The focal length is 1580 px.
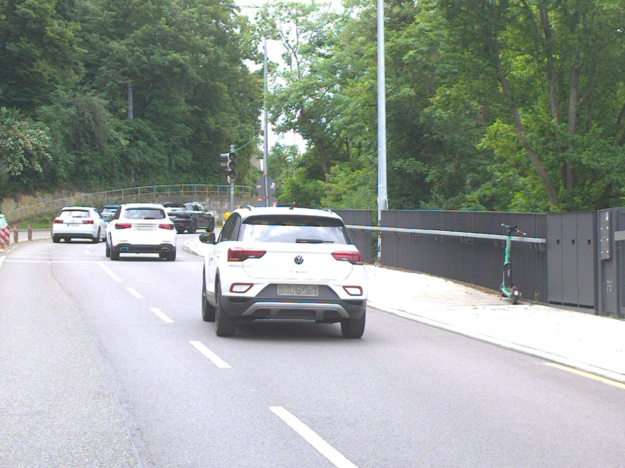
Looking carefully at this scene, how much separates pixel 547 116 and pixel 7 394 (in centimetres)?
1594

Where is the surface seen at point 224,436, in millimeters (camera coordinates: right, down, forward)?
(-592, 1361, 10654)

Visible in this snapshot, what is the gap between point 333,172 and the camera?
68493 millimetres

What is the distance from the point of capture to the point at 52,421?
36.4 ft

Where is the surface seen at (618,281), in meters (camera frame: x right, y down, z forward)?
(4.35, 0.67, 22.45)

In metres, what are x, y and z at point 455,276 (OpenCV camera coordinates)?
(2.82, 0.84, 31.27)

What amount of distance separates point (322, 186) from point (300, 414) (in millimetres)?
61483

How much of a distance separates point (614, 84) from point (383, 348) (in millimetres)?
9566

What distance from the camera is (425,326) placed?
21.5m

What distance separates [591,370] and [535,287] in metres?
10.5

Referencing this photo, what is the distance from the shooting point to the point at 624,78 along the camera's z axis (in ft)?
84.7

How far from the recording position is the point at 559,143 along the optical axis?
90.0 feet

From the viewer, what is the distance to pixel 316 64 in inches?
2494

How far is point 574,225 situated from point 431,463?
14772mm

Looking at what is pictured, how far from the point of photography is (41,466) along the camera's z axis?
924cm

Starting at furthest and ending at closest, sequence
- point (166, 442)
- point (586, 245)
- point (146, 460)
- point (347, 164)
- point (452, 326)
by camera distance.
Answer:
point (347, 164) → point (586, 245) → point (452, 326) → point (166, 442) → point (146, 460)

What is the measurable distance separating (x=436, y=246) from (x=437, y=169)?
37.9 ft

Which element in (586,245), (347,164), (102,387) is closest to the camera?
(102,387)

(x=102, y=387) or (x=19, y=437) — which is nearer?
(x=19, y=437)

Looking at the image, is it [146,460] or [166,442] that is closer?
[146,460]

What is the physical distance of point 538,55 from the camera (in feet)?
94.3

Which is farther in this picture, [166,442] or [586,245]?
[586,245]

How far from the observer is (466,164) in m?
50.2
